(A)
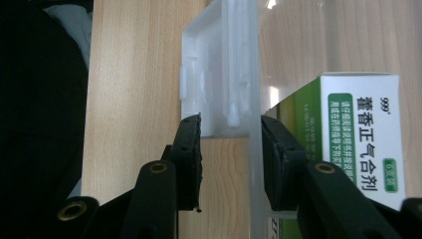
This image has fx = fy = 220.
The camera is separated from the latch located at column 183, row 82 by 110 mm.
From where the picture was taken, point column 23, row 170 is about 218 mm away.
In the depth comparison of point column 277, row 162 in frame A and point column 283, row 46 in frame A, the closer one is point column 277, row 162 in frame A.
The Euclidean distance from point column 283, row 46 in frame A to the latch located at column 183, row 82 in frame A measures 112 mm.
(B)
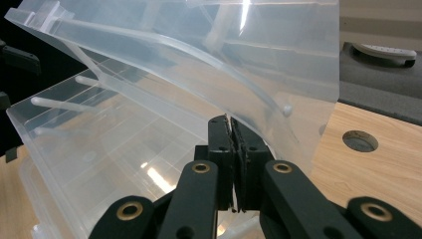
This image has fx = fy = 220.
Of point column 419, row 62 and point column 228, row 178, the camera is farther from point column 419, row 62.
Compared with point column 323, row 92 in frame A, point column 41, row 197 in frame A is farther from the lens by 165 mm.
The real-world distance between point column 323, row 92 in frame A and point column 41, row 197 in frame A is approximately 305 mm.
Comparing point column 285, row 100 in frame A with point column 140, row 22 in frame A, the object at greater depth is point column 140, row 22 in frame A.
